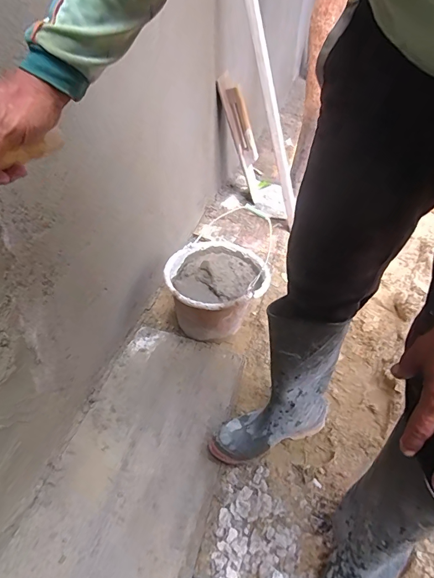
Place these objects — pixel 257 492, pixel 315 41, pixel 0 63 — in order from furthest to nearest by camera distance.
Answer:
pixel 315 41 → pixel 257 492 → pixel 0 63

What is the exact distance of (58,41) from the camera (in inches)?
14.16

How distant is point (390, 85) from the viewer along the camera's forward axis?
1.591 ft

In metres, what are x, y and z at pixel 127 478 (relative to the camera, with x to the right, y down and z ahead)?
(-0.186, 0.395, 0.811)

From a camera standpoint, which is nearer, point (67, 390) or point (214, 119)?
point (67, 390)

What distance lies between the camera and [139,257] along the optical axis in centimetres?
109.7

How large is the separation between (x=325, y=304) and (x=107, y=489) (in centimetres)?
57.5

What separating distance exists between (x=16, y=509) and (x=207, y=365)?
1.721ft

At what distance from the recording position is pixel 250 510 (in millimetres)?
793

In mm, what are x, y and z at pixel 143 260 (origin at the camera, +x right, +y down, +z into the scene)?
(-219, -87, 1133)

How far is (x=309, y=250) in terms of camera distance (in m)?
0.621

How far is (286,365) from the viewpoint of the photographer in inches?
30.14

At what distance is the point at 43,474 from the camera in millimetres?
791

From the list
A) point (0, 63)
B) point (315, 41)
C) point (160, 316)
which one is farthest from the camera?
point (315, 41)

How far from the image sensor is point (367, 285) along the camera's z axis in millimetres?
616

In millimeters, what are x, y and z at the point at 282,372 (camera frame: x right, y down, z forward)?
(132, 170, 778)

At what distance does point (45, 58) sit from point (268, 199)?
152.2 cm

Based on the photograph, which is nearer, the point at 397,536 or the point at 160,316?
the point at 397,536

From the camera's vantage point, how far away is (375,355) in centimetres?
104.3

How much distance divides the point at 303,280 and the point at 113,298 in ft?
1.755

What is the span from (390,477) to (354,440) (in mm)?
377

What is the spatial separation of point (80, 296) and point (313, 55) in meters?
1.345

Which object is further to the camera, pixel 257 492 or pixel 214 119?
pixel 214 119
